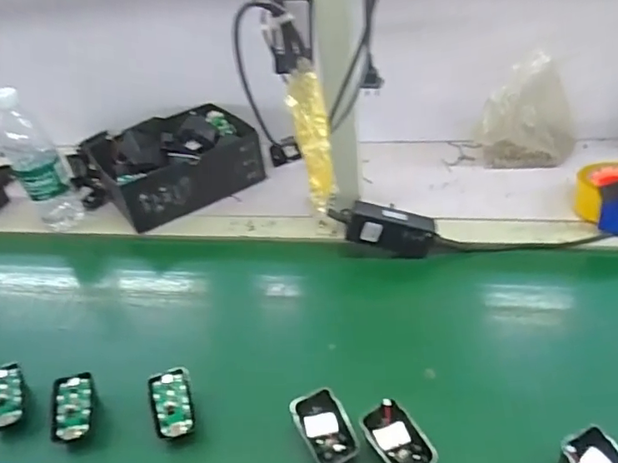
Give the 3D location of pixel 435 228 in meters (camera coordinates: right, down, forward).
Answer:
(0.167, -0.004, 0.702)

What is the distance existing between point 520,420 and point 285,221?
0.433 meters

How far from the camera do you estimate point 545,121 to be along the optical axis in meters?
0.817

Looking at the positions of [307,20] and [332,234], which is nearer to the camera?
[307,20]

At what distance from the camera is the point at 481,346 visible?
0.752 m

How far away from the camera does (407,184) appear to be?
0.851m

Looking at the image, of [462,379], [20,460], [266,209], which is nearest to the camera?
[20,460]

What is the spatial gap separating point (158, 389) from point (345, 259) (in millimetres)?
322

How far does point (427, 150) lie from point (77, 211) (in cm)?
60.6

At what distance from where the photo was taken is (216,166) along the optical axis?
843 mm

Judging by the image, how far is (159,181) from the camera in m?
0.809

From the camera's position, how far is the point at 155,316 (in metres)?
0.703

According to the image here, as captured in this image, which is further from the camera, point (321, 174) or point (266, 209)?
point (266, 209)

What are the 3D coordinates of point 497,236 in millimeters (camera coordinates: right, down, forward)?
(255, 6, 717)

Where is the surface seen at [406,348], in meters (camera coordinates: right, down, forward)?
(0.140, 0.169, 0.765)

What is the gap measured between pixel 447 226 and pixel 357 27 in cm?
28.5

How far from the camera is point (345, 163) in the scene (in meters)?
0.673

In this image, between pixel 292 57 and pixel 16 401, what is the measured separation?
528 mm

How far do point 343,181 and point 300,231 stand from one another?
0.130 meters

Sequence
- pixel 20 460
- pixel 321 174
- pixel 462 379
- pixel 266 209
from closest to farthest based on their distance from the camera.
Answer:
1. pixel 321 174
2. pixel 20 460
3. pixel 462 379
4. pixel 266 209

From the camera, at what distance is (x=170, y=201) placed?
0.820 meters

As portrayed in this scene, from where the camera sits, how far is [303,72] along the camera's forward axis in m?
0.258

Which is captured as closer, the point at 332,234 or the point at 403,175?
the point at 332,234
